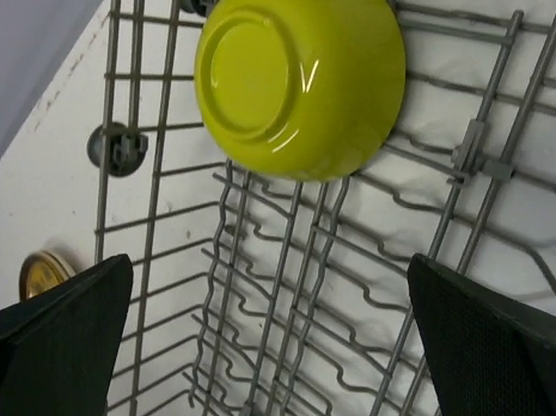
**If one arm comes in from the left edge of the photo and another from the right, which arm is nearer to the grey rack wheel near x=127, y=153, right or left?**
left

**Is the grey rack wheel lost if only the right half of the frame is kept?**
yes

